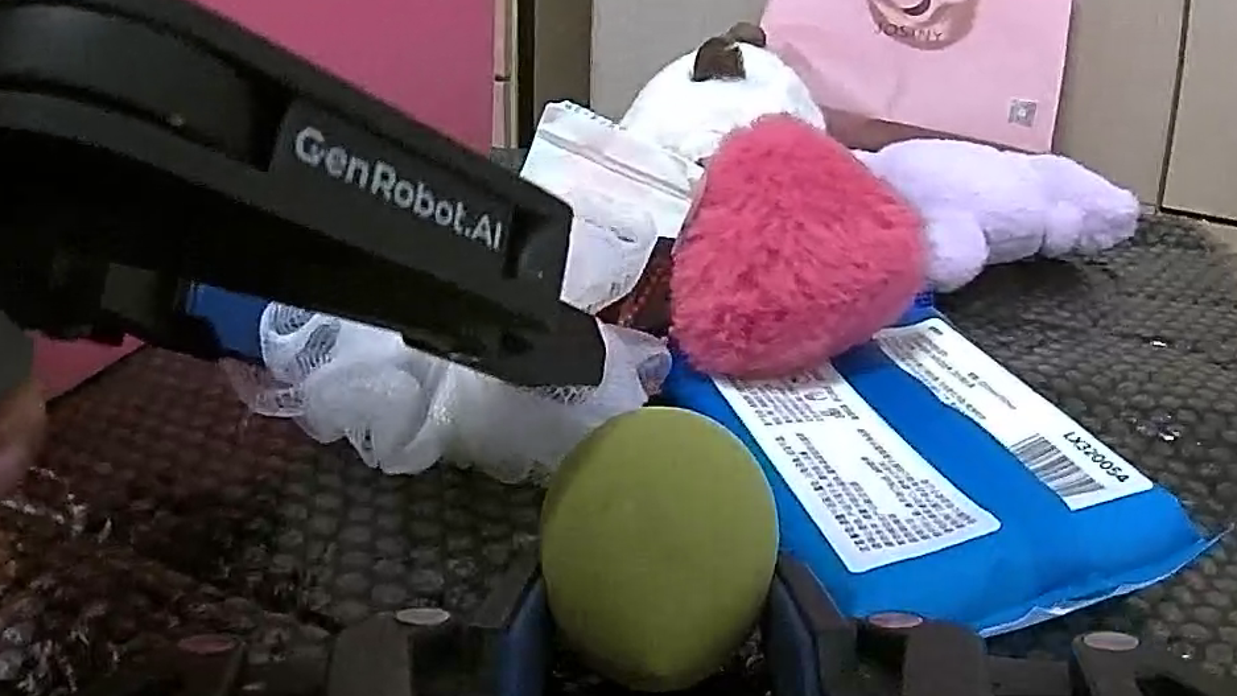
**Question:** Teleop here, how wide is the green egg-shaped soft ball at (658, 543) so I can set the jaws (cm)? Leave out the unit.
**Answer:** 3.0

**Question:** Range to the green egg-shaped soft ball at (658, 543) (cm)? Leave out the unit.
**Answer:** 12.1

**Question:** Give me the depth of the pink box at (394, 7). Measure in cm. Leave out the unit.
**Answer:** 34.7

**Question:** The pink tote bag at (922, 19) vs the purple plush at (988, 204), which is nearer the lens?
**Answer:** purple plush

